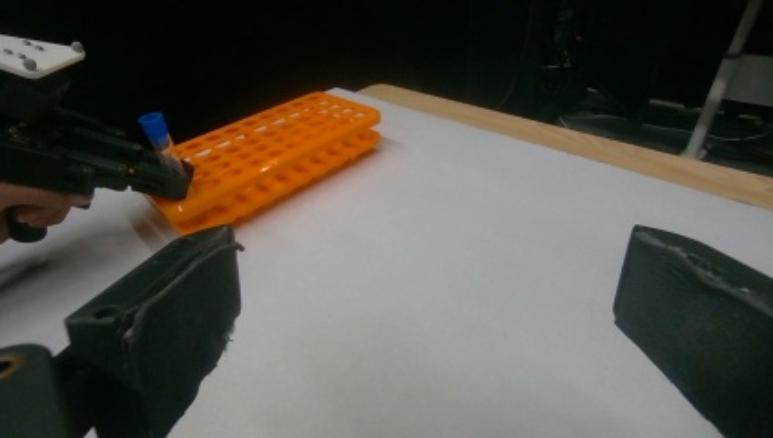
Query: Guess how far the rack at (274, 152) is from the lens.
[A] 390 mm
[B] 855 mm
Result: [A]
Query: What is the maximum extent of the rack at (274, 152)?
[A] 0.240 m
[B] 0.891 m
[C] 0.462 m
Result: [A]
